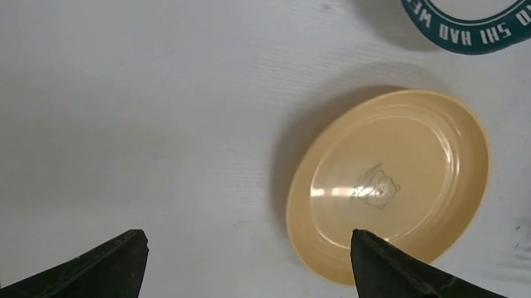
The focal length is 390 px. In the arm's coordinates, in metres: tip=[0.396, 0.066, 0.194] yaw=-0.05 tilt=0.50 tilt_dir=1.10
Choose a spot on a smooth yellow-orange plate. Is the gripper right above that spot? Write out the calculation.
Smooth yellow-orange plate: pixel (399, 169)
Spot straight below the gripper: (205, 124)
Error right in the image ≈ 0.175 m
Error up in the image ≈ -0.054 m
Image right, in the arm's axes = (cos(yaw), sin(yaw)) = (cos(-0.05), sin(-0.05)) = (0.999, -0.050)
Image up, in the arm's axes = (-sin(yaw), cos(yaw)) = (0.050, 0.999)
Move = error right * image right + error up * image up = 0.175 * (0.999, -0.050) + (-0.054) * (0.050, 0.999) = (0.172, -0.063) m
Target = tip + move = (0.396, 0.066) + (0.172, -0.063) = (0.568, 0.003) m
Distance to move = sqrt(0.172^2 + (-0.063)^2) = 0.183 m
Lined up (within 0.02 m)? 0.183 >= 0.02, so no
